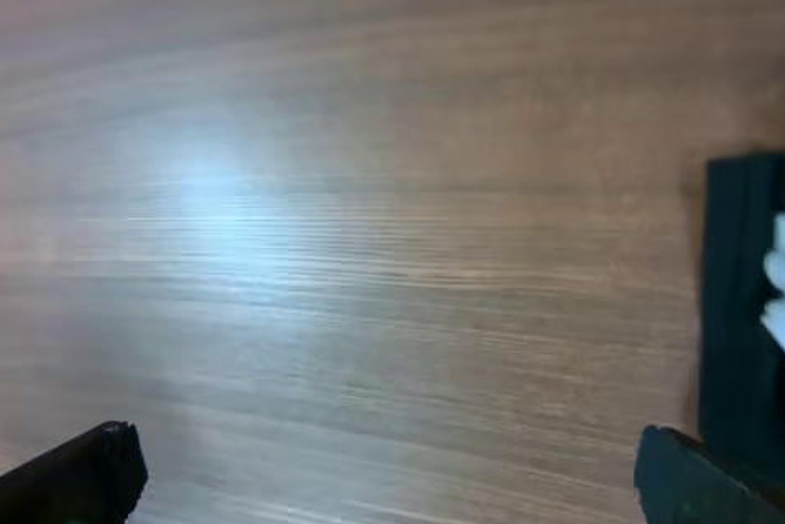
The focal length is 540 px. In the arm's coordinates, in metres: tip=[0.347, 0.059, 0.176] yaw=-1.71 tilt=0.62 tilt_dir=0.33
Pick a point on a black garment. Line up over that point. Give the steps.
Black garment: pixel (762, 423)
Spot straight below the gripper: (503, 362)
Offset right in the image ≈ 0.107 m
Offset up in the image ≈ -0.020 m
Image right, in the arm's axes = (cos(yaw), sin(yaw)) = (cos(-1.71), sin(-1.71)) = (-0.139, -0.990)
Image up, in the arm's axes = (-sin(yaw), cos(yaw)) = (0.990, -0.139)
Move = offset right × image right + offset up × image up = 0.107 × (-0.139, -0.990) + (-0.020) × (0.990, -0.139) = (-0.035, -0.103) m
Goal = tip + move = (0.347, 0.059) + (-0.035, -0.103) = (0.312, -0.044) m
Length of the move = √((-0.035)² + (-0.103)²) = 0.109 m
Lined up before moving (within 0.02 m)? 0.109 ≥ 0.02, so no
